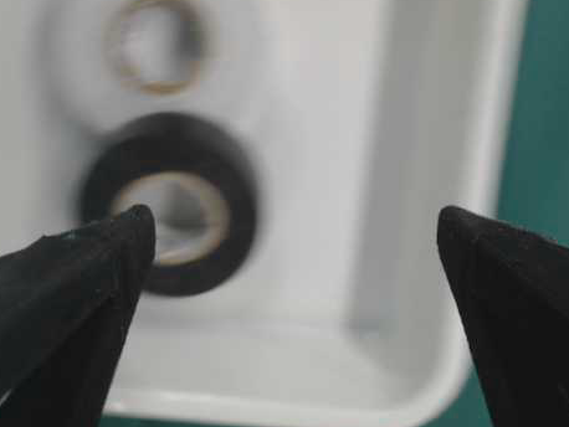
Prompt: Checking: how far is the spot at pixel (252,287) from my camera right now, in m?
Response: 0.313

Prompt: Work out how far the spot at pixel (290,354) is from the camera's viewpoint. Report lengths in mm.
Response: 308

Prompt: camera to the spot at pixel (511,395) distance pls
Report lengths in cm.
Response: 13.2

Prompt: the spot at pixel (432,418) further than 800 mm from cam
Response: Nope

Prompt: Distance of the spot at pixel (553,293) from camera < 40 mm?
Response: Nope

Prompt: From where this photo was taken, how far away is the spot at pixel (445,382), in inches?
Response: 10.7

